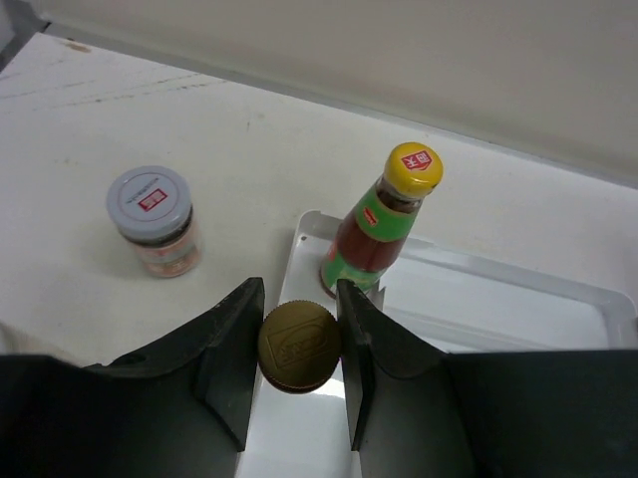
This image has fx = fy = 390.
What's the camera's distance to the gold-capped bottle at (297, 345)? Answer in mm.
Roughly 124 mm.
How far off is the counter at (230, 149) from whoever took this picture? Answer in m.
About 0.446 m.
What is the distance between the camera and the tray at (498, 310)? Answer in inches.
The camera is 15.9 in from the tray at (498, 310).
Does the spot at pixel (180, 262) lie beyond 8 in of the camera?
Yes
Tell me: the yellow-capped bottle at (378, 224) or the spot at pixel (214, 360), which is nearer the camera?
The spot at pixel (214, 360).
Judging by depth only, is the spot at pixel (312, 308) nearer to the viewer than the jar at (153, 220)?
Yes
